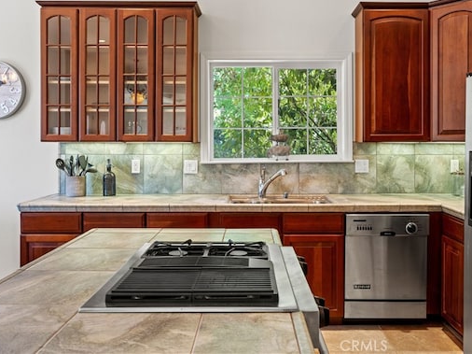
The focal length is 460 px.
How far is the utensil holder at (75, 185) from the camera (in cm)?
361.3
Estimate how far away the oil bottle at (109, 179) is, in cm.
370.9
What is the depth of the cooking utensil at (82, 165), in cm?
369.1
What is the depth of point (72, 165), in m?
3.662
